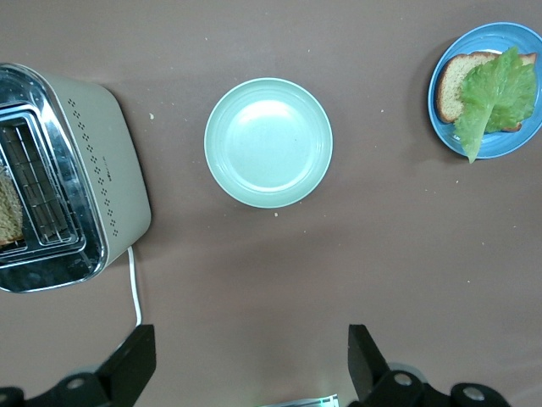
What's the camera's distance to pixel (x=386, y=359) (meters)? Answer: 0.635 m
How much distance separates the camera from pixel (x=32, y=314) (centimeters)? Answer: 58.9 cm
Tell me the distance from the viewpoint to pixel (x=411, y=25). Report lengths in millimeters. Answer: 494 mm
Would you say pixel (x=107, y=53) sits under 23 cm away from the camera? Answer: No
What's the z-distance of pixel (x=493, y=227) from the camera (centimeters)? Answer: 57.6 cm
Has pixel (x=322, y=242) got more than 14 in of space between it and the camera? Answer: Yes
